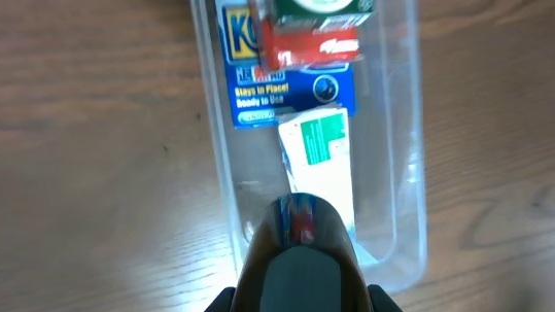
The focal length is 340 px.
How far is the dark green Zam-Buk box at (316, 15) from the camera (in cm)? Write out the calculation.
True size ≈ 6.1 cm
Endpoints: (272, 15), (370, 15)
Size in the image = 370 - 272 = 98 px
Depth = focal length × true size / size in the image = 340 × 6.1 / 98 = 21.2 cm
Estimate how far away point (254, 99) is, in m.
0.257
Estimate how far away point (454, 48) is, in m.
0.321
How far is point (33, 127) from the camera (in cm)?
25.7
